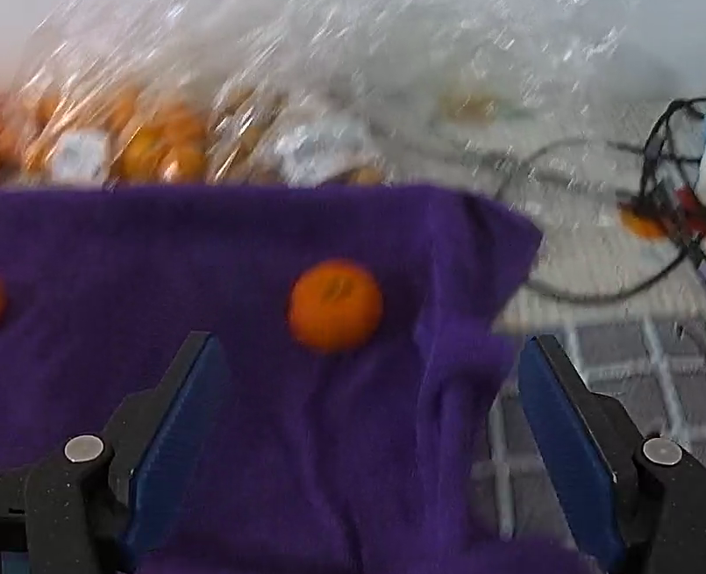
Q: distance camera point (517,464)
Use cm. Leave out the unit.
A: 22.2
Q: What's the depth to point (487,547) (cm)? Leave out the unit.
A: 16.8
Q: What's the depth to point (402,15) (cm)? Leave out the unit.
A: 29.3
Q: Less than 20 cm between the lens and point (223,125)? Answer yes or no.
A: No.
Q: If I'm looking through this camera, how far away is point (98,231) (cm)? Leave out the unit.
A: 30.9
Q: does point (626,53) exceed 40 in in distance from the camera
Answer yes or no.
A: No.
